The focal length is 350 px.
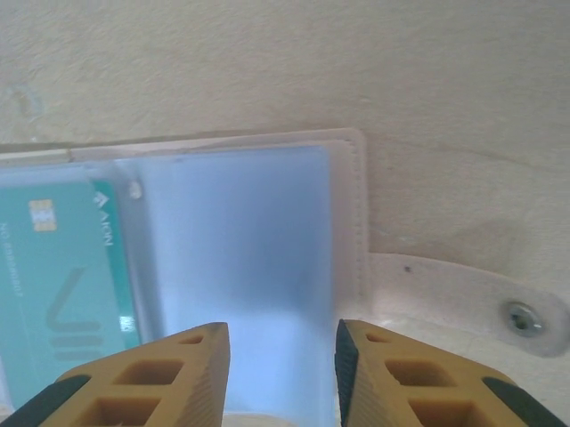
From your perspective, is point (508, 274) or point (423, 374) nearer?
point (423, 374)

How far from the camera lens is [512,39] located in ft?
0.34

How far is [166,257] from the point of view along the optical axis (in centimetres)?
12.4

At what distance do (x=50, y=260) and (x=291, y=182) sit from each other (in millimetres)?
92

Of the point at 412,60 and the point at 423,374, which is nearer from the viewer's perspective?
the point at 423,374

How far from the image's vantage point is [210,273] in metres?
0.12

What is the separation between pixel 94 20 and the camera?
116mm

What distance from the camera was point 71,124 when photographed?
12.3 cm

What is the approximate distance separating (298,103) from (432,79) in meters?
0.04

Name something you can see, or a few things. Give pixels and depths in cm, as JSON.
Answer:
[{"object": "teal credit card", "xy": [67, 294], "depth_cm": 12.8}, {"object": "opened card holder", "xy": [240, 249], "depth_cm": 12.1}]

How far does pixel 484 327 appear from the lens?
10.9cm

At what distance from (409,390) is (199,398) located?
0.04 meters

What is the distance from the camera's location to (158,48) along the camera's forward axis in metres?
0.12

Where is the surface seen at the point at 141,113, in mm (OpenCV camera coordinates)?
(-49, -34, 120)

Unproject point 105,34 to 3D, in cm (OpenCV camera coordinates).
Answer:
(-5.9, -5.9, 11.7)

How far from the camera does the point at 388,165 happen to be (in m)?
0.12

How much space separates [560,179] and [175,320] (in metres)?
0.14
